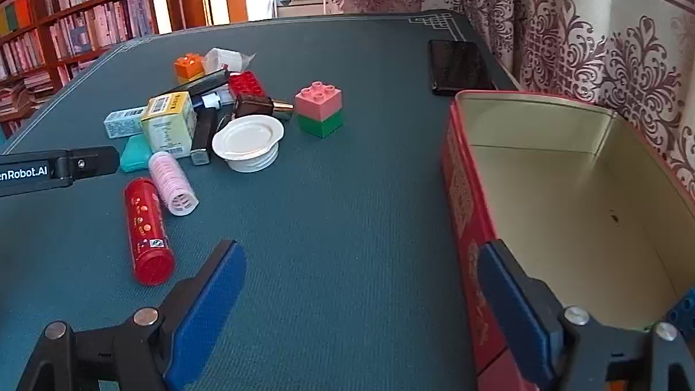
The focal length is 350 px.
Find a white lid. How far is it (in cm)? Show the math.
Position in the image: (245, 138)
Edge pixels: (212, 148), (283, 126)
Apparent size = √((283 − 212)² + (148 − 126)²) = 74 px
Actual size ≈ 6.8 cm
Distance from the camera = focal length × actual size ÷ apparent size = 350 × 6.8 ÷ 74 = 32.2 cm
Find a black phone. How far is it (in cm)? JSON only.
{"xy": [457, 63], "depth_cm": 45.0}
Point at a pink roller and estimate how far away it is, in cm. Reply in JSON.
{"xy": [168, 176], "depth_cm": 26.0}
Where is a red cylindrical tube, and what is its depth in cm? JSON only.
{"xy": [153, 256], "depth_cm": 19.2}
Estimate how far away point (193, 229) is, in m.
0.247
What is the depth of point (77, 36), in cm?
126.9
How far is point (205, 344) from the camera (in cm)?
7.5
